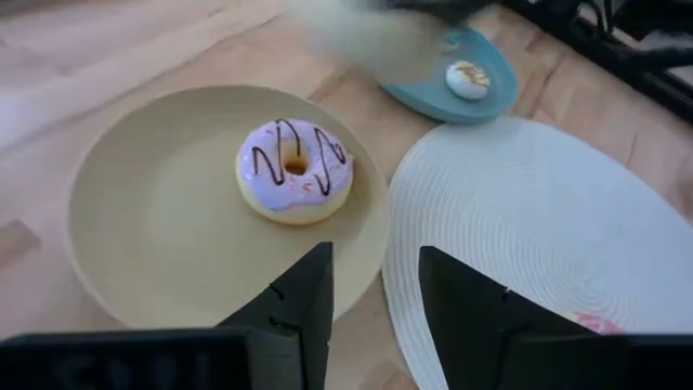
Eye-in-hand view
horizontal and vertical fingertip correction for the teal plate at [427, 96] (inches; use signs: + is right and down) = (2.8, -1.3)
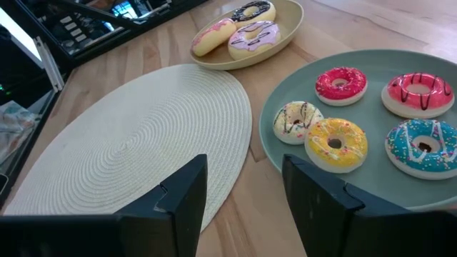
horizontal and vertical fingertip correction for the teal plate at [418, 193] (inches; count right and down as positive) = (4.8, 1.7)
